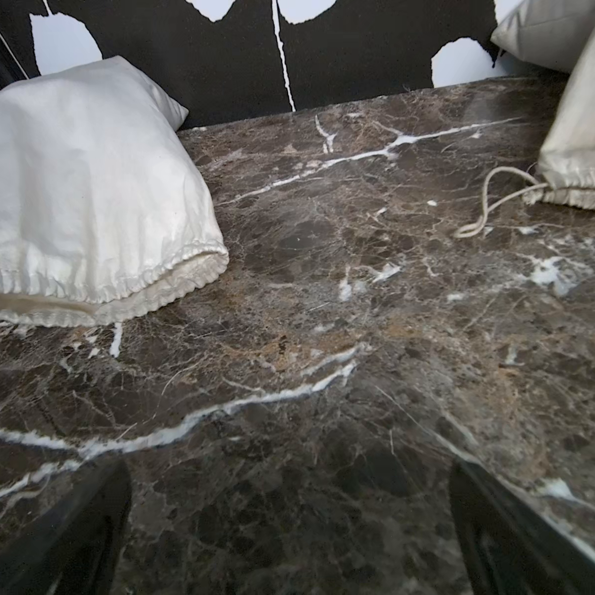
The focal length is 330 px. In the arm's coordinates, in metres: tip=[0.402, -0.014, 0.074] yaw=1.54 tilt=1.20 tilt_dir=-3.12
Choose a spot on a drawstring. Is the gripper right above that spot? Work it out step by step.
Drawstring: at (472, 228)
Where the gripper would land: (307, 519)
Gap right in the image ≈ 0.119 m
Gap up in the image ≈ 0.153 m
Image right, in the arm's axes = (cos(yaw), sin(yaw)) = (cos(1.54), sin(1.54)) = (0.031, 1.000)
Image up, in the arm's axes = (-sin(yaw), cos(yaw)) = (-1.000, 0.031)
Move = gap right * image right + gap up * image up = 0.119 * (0.031, 1.000) + 0.153 * (-1.000, 0.031) = (-0.149, 0.124) m
New position = tip + move = (0.402, -0.014) + (-0.149, 0.124) = (0.253, 0.110) m
Distance to move = sqrt((-0.149)^2 + 0.124^2) = 0.194 m
Lined up (within 0.02 m)? 0.194 >= 0.02, so no
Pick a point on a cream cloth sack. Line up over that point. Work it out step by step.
Cream cloth sack: at (75, 236)
Where the gripper would land: (307, 519)
Gap right in the image ≈ -0.140 m
Gap up in the image ≈ 0.142 m
Image right, in the arm's axes = (cos(yaw), sin(yaw)) = (cos(1.54), sin(1.54)) = (0.031, 1.000)
Image up, in the arm's axes = (-sin(yaw), cos(yaw)) = (-1.000, 0.031)
Move = gap right * image right + gap up * image up = -0.140 * (0.031, 1.000) + 0.142 * (-1.000, 0.031) = (-0.146, -0.136) m
New position = tip + move = (0.402, -0.014) + (-0.146, -0.136) = (0.256, -0.150) m
Distance to move = sqrt((-0.146)^2 + (-0.136)^2) = 0.200 m
Lined up to begin with (within 0.02 m)? 0.200 >= 0.02, so no
